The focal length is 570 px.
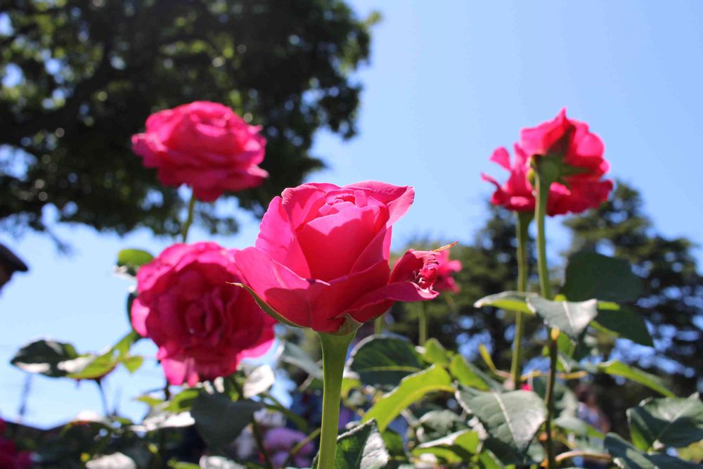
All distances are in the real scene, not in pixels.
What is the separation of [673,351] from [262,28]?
11.3m

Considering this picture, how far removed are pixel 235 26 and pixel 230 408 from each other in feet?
25.2

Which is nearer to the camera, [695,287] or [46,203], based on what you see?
[46,203]

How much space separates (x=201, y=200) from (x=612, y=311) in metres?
0.42

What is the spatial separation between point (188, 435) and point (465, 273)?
13.7m

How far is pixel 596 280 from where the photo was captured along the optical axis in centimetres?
47

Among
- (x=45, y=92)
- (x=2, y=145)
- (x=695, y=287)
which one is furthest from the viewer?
(x=695, y=287)

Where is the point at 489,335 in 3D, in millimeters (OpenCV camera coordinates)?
(3252, 2367, 13422)

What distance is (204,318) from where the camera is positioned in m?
0.46

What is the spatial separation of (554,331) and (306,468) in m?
0.22

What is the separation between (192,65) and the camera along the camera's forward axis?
7.61 metres

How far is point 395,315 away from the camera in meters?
12.0

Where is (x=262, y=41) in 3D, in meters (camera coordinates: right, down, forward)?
(-1.14, -2.49, 7.33)

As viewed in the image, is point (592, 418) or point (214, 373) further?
point (592, 418)

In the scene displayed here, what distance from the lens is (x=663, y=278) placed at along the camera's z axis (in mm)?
13391

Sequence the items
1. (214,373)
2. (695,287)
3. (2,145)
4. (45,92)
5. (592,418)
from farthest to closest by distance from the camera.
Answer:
(695,287) → (45,92) → (2,145) → (592,418) → (214,373)

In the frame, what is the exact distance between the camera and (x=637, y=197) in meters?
14.6

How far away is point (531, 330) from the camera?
9469mm

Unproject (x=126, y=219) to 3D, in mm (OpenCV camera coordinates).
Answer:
(-2924, -201, 7422)

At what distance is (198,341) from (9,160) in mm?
7560

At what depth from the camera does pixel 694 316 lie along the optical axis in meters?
12.9

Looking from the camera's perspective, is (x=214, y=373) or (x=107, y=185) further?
(x=107, y=185)

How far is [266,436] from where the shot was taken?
163 centimetres
